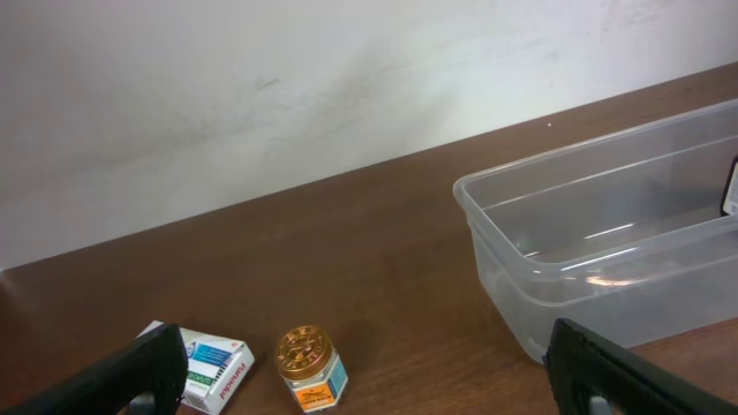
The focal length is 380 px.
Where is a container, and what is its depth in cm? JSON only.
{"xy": [603, 235], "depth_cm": 35.4}
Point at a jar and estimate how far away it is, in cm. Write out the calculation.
Position in the image: (308, 359)
Opposite edges: (286, 382), (337, 355)
Apparent span = √((337 − 286)² + (382 − 355)²) = 58 px
Actual span ≈ 3.8 cm
Depth = focal length × actual span ÷ apparent span = 380 × 3.8 ÷ 58 = 24.9 cm
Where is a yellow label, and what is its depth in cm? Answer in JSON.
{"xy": [314, 397], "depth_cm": 26.1}
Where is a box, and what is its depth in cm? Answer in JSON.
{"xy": [219, 355], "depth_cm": 30.1}
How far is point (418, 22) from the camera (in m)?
0.55
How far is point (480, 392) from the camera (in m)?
0.26
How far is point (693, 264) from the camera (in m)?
0.22
